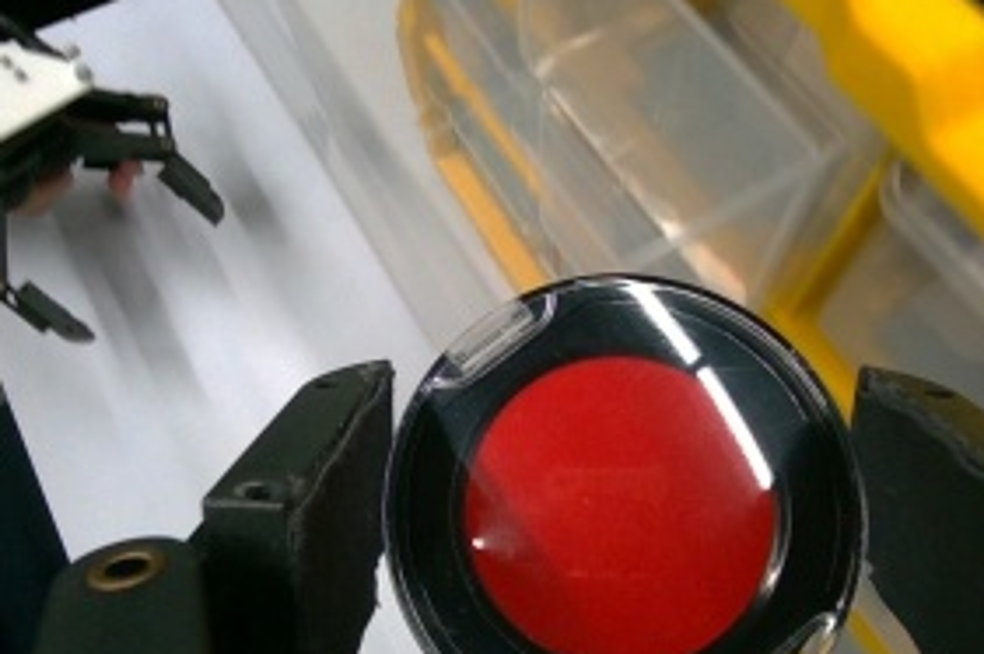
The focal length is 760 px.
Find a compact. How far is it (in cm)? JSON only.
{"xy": [625, 519], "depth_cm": 8.0}
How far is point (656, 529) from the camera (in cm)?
8.0
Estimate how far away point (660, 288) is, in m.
0.086
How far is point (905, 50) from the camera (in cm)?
12.5
